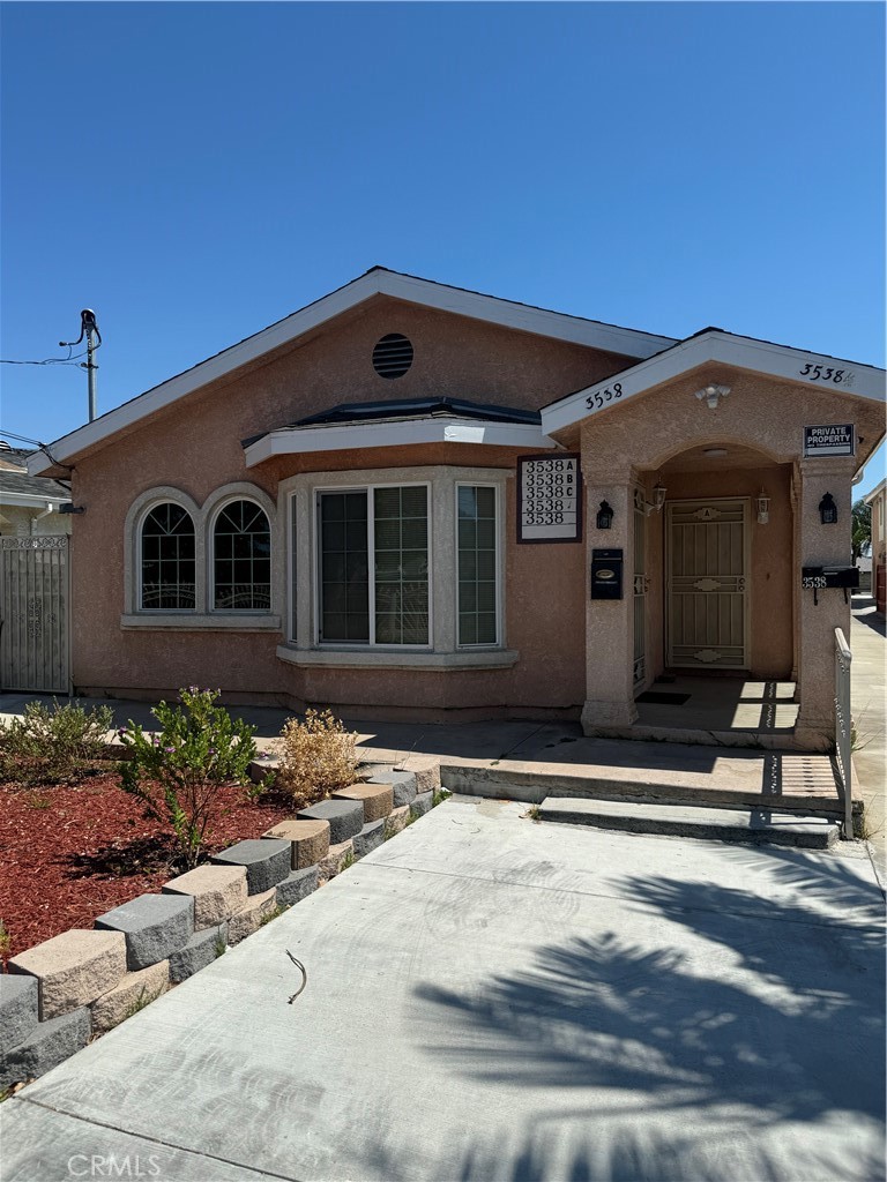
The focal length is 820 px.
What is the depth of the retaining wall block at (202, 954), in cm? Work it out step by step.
Endpoints: (169, 971), (228, 930)
Real span ≈ 34.8 cm
Span in pixels = √((228 − 169)² + (971 − 930)²) = 72 px
Depth = focal length × real span / span in pixels = 820 × 34.8 / 72 = 396.3 cm
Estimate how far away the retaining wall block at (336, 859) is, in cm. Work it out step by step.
Endpoints: (351, 839), (320, 884)
Real span ≈ 34.6 cm
Span in pixels = √((351 − 320)² + (884 − 839)²) = 55 px
Depth = focal length × real span / span in pixels = 820 × 34.6 / 55 = 515.9 cm
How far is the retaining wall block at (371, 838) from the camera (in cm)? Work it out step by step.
Endpoints: (352, 844), (385, 819)
Real span ≈ 28.4 cm
Span in pixels = √((385 − 352)² + (844 − 819)²) = 41 px
Depth = focal length × real span / span in pixels = 820 × 28.4 / 41 = 568.0 cm
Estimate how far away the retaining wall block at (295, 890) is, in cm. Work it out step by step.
Endpoints: (276, 898), (318, 872)
Real span ≈ 29.0 cm
Span in pixels = √((318 − 276)² + (898 − 872)²) = 49 px
Depth = focal length × real span / span in pixels = 820 × 29.0 / 49 = 485.3 cm
